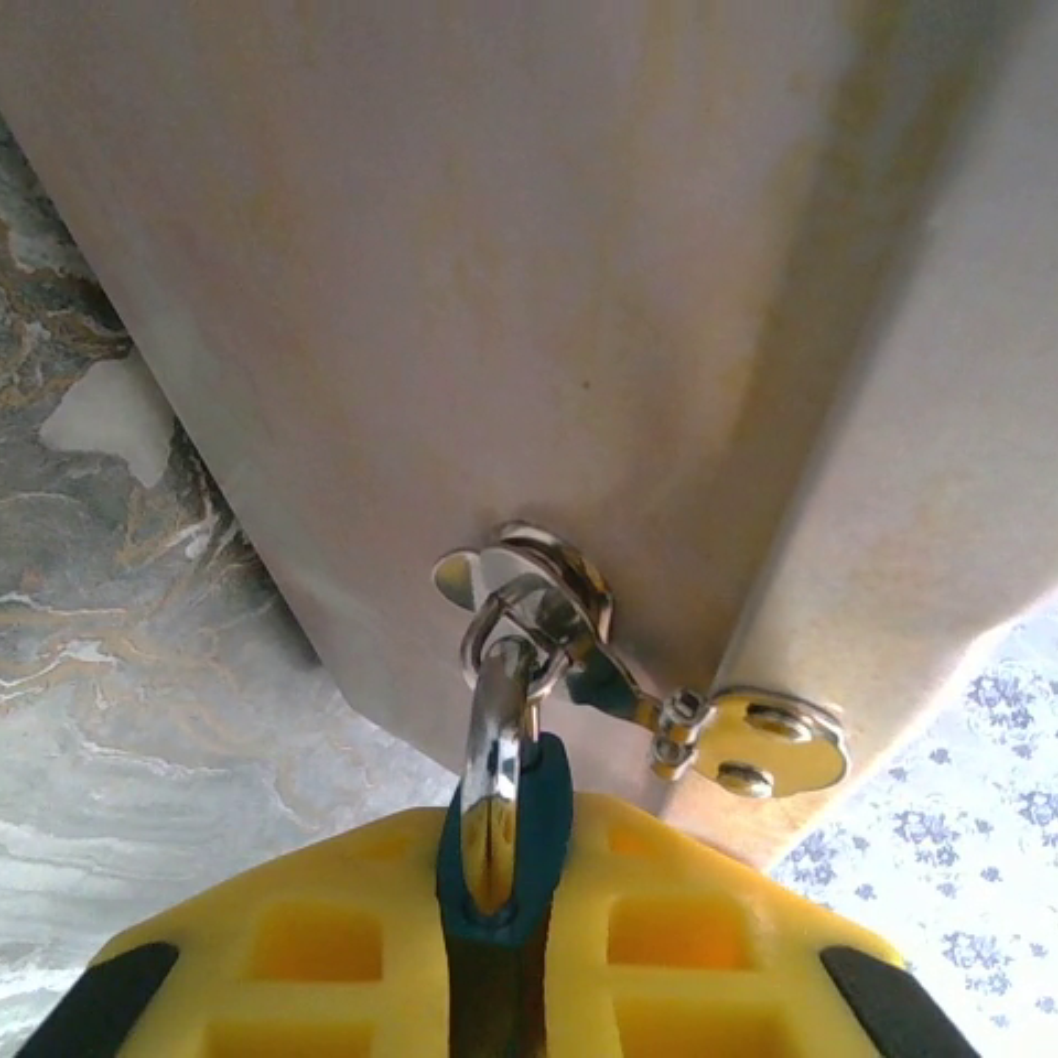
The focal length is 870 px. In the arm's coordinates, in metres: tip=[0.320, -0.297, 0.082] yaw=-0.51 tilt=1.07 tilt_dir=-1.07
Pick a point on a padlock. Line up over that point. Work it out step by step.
Padlock: pixel (543, 823)
Spot straight below the gripper: (78, 579)
Error right in the image ≈ 0.001 m
Error up in the image ≈ 0.017 m (measured in the arm's xy plane; from this camera angle, the point appears below the landing spot)
Image right, in the arm's axes = (cos(yaw), sin(yaw)) = (cos(-0.51), sin(-0.51)) = (0.873, -0.488)
Image up, in the arm's axes = (-sin(yaw), cos(yaw)) = (0.488, 0.873)
Move = error right × image right + error up × image up = 0.001 × (0.873, -0.488) + 0.017 × (0.488, 0.873) = (0.009, 0.014) m
New position = tip + move = (0.320, -0.297) + (0.009, 0.014) = (0.329, -0.283) m
Distance to move = √(0.009² + 0.014²) = 0.017 m
Lined up to begin with (within 0.02 m)? 0.017 < 0.02, so yes
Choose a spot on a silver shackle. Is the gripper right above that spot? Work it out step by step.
Silver shackle: pixel (492, 715)
Spot straight below the gripper: (78, 579)
Error right in the image ≈ 0.003 m
Error up in the image ≈ 0.027 m (measured in the arm's xy plane; from this camera angle, the point appears below the landing spot)
Image right, in the arm's axes = (cos(yaw), sin(yaw)) = (cos(-0.51), sin(-0.51)) = (0.873, -0.488)
Image up, in the arm's axes = (-sin(yaw), cos(yaw)) = (0.488, 0.873)
Move = error right × image right + error up × image up = 0.003 × (0.873, -0.488) + 0.027 × (0.488, 0.873) = (0.016, 0.022) m
New position = tip + move = (0.320, -0.297) + (0.016, 0.022) = (0.336, -0.275) m
Distance to move = √(0.016² + 0.022²) = 0.027 m
Lined up (within 0.02 m)? 0.027 ≥ 0.02, so no
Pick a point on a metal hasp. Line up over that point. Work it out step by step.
Metal hasp: pixel (763, 743)
Spot straight below the gripper: (78, 579)
Error right in the image ≈ 0.013 m
Error up in the image ≈ 0.026 m (measured in the arm's xy plane; from this camera angle, the point appears below the landing spot)
Image right, in the arm's axes = (cos(yaw), sin(yaw)) = (cos(-0.51), sin(-0.51)) = (0.873, -0.488)
Image up, in the arm's axes = (-sin(yaw), cos(yaw)) = (0.488, 0.873)
Move = error right × image right + error up × image up = 0.013 × (0.873, -0.488) + 0.026 × (0.488, 0.873) = (0.024, 0.016) m
New position = tip + move = (0.320, -0.297) + (0.024, 0.016) = (0.344, -0.281) m
Distance to move = √(0.024² + 0.016²) = 0.029 m
Lined up to begin with (within 0.02 m)? 0.029 ≥ 0.02, so no
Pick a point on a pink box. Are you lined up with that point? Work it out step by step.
Pink box: pixel (538, 289)
Spot straight below the gripper: (78, 579)
Error right in the image ≈ 0.016 m
Error up in the image ≈ 0.060 m
Image right, in the arm's axes = (cos(yaw), sin(yaw)) = (cos(-0.51), sin(-0.51)) = (0.873, -0.488)
Image up, in the arm's axes = (-sin(yaw), cos(yaw)) = (0.488, 0.873)
Move = error right × image right + error up × image up = 0.016 × (0.873, -0.488) + 0.060 × (0.488, 0.873) = (0.043, 0.045) m
New position = tip + move = (0.320, -0.297) + (0.043, 0.045) = (0.363, -0.252) m
Distance to move = √(0.043² + 0.045²) = 0.062 m
Lined up (within 0.02 m)? 0.062 ≥ 0.02, so no
